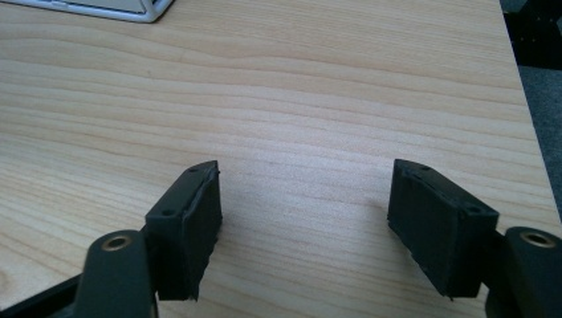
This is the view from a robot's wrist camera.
Query: What's the distance from my viewpoint to the point at x=415, y=106, in metres?
Result: 0.138
Query: Find the depth of the point at x=167, y=28. Answer in metres.
Result: 0.168
Query: 0.056 meters: is the point at x=272, y=252 farther than that from the camera? Yes or no?
Result: Yes.
Query: Let me know the depth of the point at x=460, y=61. Answer in metres.
Result: 0.154
Query: Let me know whether the point at x=378, y=198 is farther from the camera than 0.06 meters. Yes or no?
Result: Yes.
Query: Compute the depth of the point at x=220, y=237 in camera coordinates. Answer in metres.
Result: 0.106
